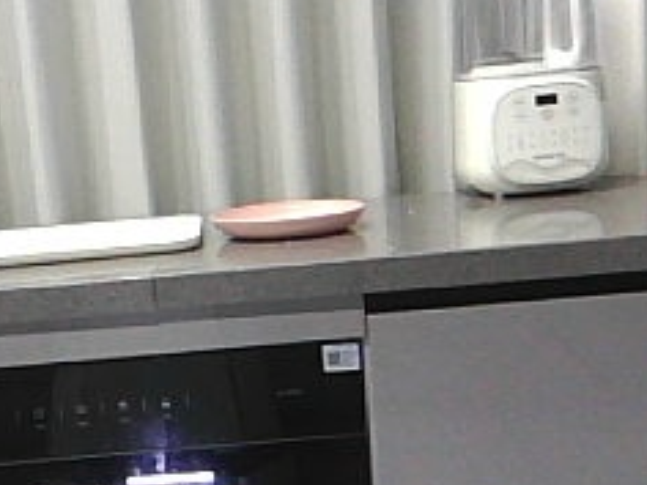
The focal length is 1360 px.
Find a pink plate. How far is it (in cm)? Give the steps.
Position in the image: (291, 217)
Edge pixels: (212, 219), (360, 219)
Apparent span = 360 - 212 = 148 px
Actual span: about 18.9 cm
Depth = focal length * actual span / apparent span = 1360 * 18.9 / 148 = 173.7 cm
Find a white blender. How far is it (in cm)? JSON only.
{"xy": [530, 58], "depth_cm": 189.8}
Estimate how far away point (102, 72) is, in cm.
204.5
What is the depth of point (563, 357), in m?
1.493
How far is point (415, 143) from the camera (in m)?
2.106
